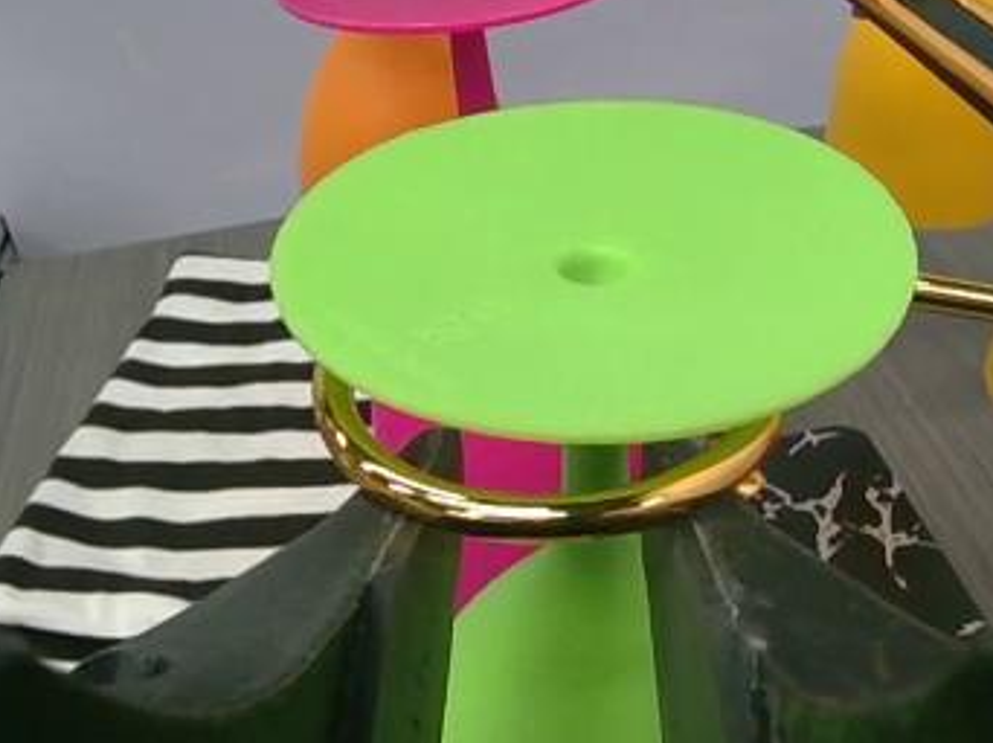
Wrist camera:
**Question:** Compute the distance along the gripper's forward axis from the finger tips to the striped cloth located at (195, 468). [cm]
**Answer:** The striped cloth located at (195, 468) is 20.8 cm ahead.

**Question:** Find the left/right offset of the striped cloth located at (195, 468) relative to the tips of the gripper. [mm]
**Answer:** My estimate is 172 mm to the left.

